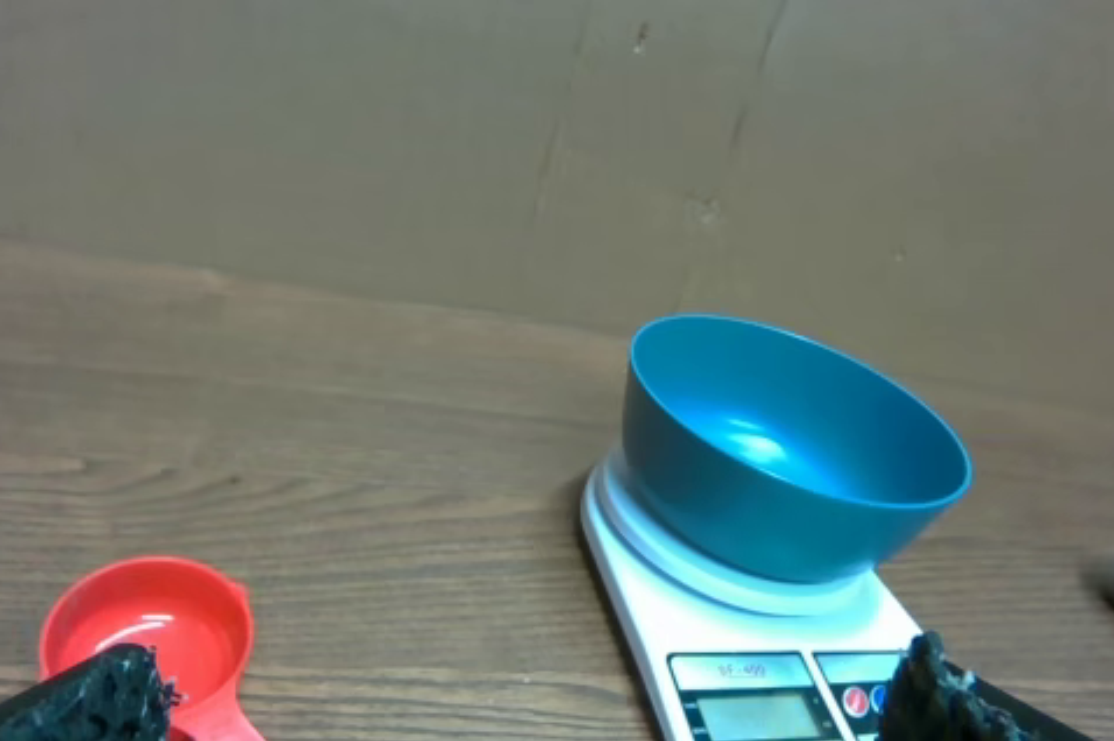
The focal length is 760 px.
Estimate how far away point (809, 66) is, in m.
0.579
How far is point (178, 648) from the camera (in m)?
0.264
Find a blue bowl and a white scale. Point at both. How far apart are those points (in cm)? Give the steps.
Blue bowl: at (732, 469), depth ≈ 30.1 cm
White scale: at (763, 653), depth ≈ 32.6 cm
Offset across the image ≈ 8.3 cm
Depth offset = 32.6 − 30.1 = 2.5 cm
Straight-line distance = √(offset across the image² + depth offset²) = √(8.3² + 2.5²) = 8.7 cm
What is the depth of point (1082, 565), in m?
0.510
